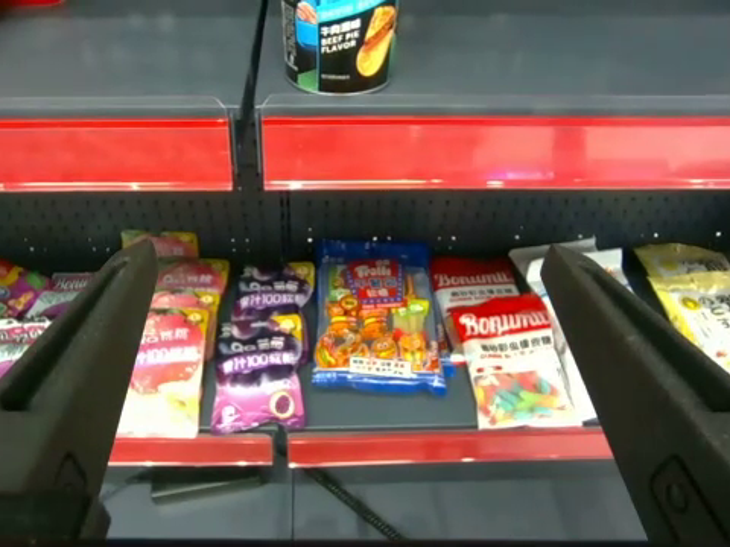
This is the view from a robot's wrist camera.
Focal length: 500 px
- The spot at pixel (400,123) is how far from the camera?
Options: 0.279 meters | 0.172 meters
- 0.279 meters
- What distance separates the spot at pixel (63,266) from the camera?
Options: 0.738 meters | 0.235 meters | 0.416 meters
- 0.738 meters
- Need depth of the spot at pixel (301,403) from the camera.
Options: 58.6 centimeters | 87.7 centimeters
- 58.6 centimeters
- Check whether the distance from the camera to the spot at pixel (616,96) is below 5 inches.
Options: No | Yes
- No
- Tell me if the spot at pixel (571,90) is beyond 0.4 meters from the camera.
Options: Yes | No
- No
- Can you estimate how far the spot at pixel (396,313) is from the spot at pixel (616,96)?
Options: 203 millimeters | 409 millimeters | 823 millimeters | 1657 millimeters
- 409 millimeters
